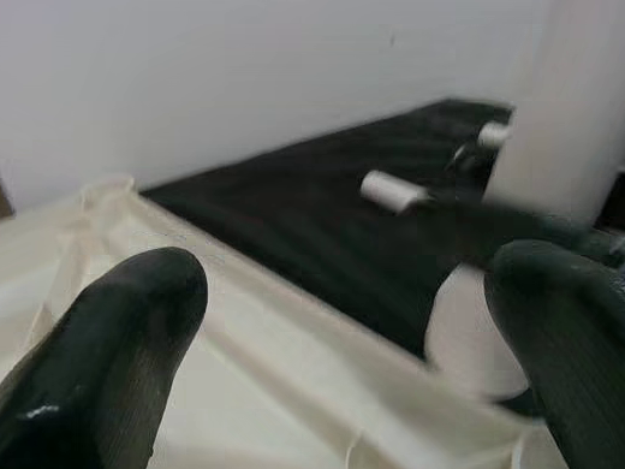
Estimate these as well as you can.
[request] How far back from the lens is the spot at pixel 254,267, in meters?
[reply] Along the camera's viewing axis, the spot at pixel 254,267 is 0.413 m out.
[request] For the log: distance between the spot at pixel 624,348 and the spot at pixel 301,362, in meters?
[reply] Taking depth into account, the spot at pixel 624,348 and the spot at pixel 301,362 are 0.256 m apart.
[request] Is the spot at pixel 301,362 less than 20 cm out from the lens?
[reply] no
